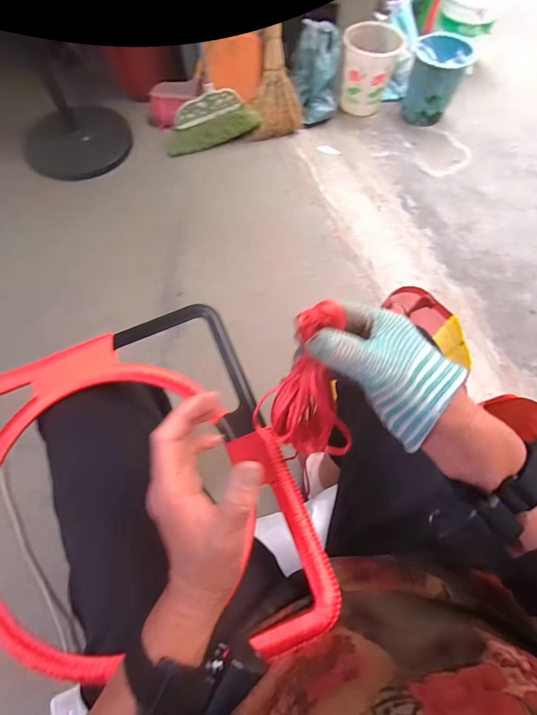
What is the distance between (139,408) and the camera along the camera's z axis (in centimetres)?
40.7

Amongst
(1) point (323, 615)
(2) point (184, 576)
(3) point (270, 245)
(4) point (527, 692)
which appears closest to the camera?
(4) point (527, 692)

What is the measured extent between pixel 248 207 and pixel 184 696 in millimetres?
1201

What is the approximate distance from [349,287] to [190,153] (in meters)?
0.808

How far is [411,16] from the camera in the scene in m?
1.360

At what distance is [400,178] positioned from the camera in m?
1.295

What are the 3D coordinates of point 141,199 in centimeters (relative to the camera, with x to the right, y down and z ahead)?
(-45.0, -56.1, 119.7)

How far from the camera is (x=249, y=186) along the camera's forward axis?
1.204m

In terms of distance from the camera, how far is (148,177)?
1.239m

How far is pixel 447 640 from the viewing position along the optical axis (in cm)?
23.9

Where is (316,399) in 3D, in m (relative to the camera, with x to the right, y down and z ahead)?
(0.036, 0.032, 0.251)

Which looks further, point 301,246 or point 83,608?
point 301,246

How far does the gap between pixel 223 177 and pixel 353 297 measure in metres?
0.648

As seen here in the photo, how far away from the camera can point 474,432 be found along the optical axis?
0.766ft

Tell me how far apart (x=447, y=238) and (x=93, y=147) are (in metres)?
1.327

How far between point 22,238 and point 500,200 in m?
1.658

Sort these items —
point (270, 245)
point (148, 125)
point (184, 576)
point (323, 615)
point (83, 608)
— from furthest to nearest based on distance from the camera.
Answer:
point (148, 125)
point (270, 245)
point (83, 608)
point (323, 615)
point (184, 576)

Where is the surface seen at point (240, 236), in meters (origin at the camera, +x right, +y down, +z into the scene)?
(-0.091, -0.399, 1.117)

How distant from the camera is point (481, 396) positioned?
0.949 metres

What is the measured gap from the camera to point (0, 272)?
1055mm

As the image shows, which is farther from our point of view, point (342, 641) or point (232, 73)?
point (232, 73)

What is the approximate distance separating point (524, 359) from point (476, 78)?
4.690 ft

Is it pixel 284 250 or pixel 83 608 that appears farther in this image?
pixel 284 250
